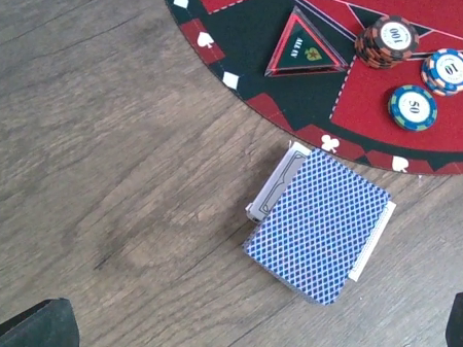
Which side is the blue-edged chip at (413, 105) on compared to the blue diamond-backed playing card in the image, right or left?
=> Right
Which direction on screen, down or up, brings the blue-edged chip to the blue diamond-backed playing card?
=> Down
